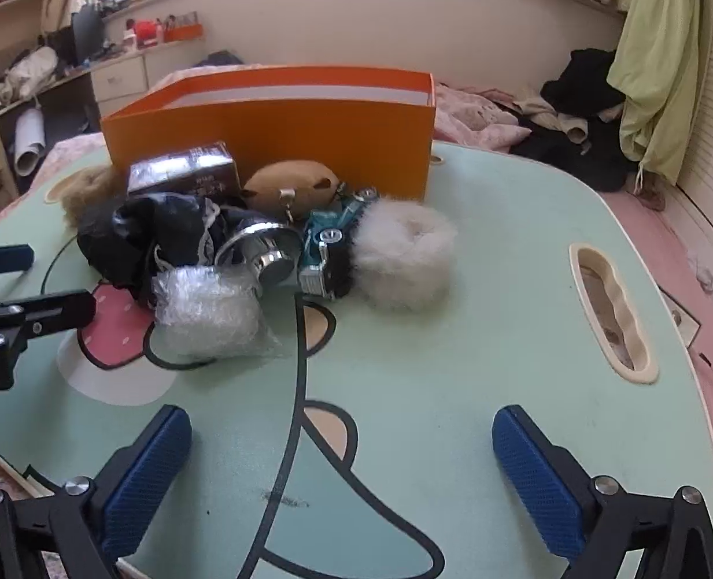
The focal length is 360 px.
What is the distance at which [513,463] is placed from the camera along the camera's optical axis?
94 millimetres

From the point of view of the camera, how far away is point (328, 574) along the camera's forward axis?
8.0 cm

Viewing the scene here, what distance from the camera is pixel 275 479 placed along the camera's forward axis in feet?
0.340

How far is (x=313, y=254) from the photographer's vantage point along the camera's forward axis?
152 mm

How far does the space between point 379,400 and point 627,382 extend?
0.365 feet

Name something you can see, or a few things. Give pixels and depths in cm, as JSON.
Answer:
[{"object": "chrome funnel", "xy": [261, 252], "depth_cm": 13.7}]

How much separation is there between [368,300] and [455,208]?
0.100 m

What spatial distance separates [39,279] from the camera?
0.167 meters

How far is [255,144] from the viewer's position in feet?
0.657

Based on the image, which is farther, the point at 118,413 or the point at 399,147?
the point at 399,147

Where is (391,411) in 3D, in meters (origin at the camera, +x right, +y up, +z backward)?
(0.013, -0.043, -0.122)

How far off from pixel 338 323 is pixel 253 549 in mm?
96

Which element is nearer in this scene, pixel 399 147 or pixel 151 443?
pixel 151 443

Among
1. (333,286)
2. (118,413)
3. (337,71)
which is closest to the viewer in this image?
(118,413)

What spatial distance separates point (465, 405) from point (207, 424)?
0.094 meters

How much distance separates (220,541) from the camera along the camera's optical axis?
0.282 ft

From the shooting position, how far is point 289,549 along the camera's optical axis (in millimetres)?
86

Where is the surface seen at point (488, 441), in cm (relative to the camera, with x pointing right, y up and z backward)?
(4.7, -5.2, -11.0)
